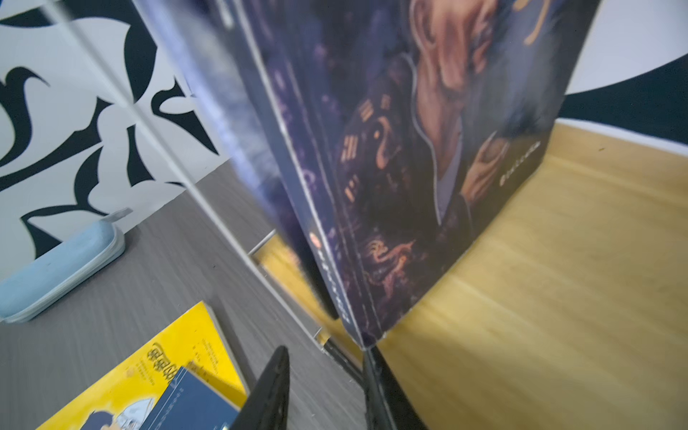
Input: Determine whether the leaning dark book at (x=409, y=186) is positioned farther from the camera than the light blue case at (x=59, y=268). (yes/no)
Output: no
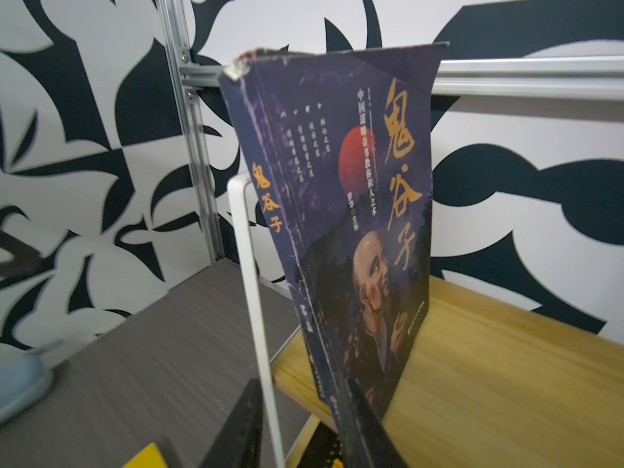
Input: Determine whether the purple gold-calligraphy book at (x=354, y=226) is positioned farther from the camera than the spot at pixel (x=472, y=389). (yes/no)
Output: no
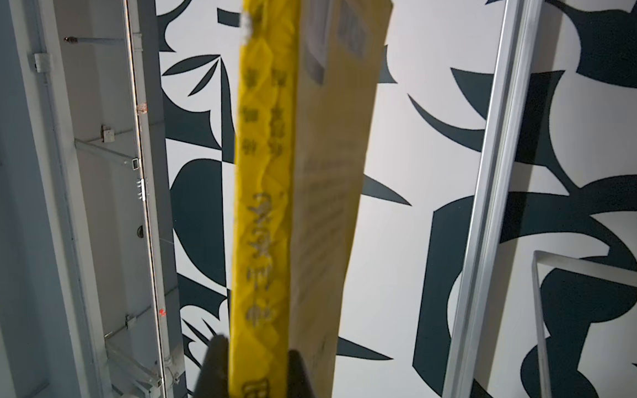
Input: Determine whether the spot at pixel (x=188, y=210) is positioned farther from the camera than the bright yellow book at (x=266, y=166). (yes/no)
Output: yes
